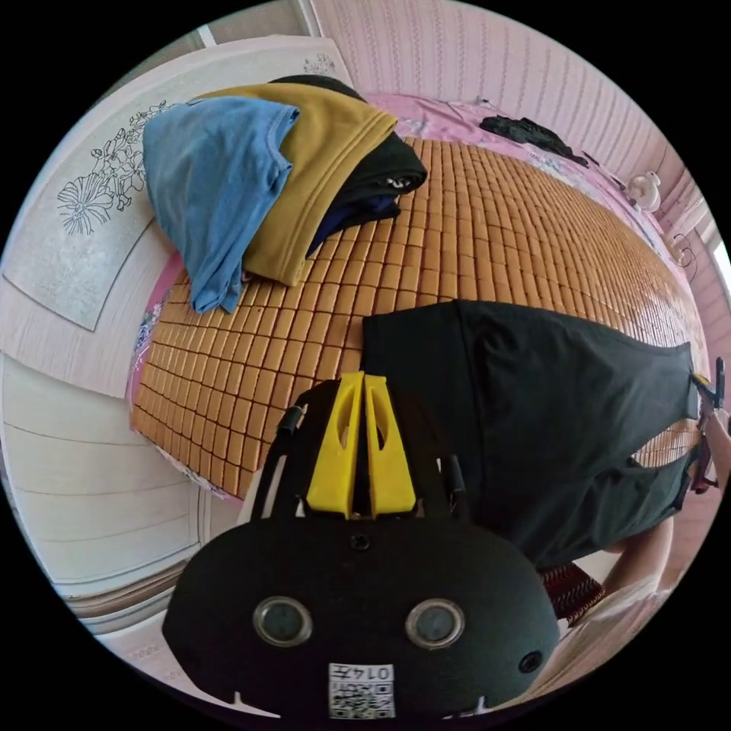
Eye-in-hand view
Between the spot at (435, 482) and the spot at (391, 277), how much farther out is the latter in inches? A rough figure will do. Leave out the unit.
9
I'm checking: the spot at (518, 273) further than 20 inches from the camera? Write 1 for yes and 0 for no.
0
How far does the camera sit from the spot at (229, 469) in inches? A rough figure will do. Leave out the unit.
10
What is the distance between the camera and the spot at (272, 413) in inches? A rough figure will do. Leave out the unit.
10
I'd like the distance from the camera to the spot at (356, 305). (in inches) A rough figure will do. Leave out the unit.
11
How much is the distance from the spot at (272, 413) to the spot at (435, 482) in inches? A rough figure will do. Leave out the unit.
10
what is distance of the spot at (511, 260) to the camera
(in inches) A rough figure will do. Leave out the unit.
11
